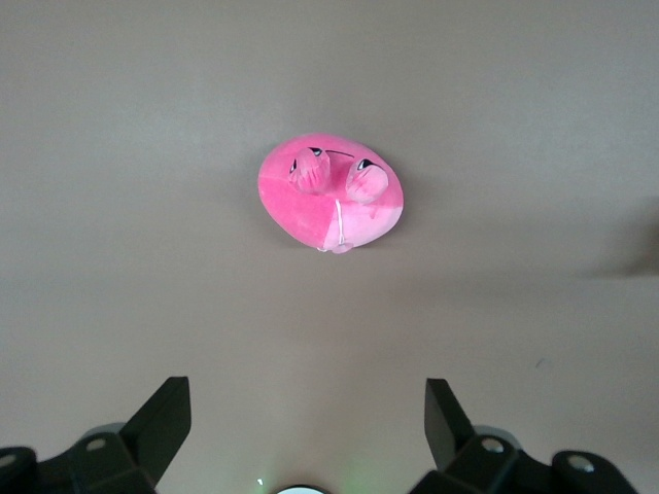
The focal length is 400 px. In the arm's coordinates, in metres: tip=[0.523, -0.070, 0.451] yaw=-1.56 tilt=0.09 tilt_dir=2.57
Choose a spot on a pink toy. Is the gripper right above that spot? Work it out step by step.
Pink toy: at (327, 189)
Where the gripper would land: (339, 245)
Gap right in the picture ≈ -0.008 m
Gap up in the picture ≈ 0.084 m
Picture right, in the arm's axes = (cos(yaw), sin(yaw)) = (cos(-1.56), sin(-1.56)) = (0.011, -1.000)
Picture up, in the arm's axes = (-sin(yaw), cos(yaw)) = (1.000, 0.011)
Move = gap right × picture right + gap up × picture up = -0.008 × (0.011, -1.000) + 0.084 × (1.000, 0.011) = (0.084, 0.009) m
Goal = tip + move = (0.523, -0.070) + (0.084, 0.009) = (0.607, -0.061) m
Distance to move = √(0.084² + 0.009²) = 0.084 m
Lined up (within 0.02 m)? 0.084 ≥ 0.02, so no
